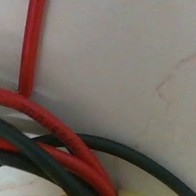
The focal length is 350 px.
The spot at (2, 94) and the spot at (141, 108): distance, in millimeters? Straight line: 32 millimeters.
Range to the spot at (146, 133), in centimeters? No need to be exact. 8 centimeters, roughly.
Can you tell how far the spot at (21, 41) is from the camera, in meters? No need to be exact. Around 0.08 meters.
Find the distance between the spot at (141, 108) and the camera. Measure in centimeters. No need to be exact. It's about 8 centimeters away.
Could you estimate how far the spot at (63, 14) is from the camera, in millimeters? 76 millimeters.
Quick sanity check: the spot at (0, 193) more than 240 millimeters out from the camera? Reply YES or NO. NO
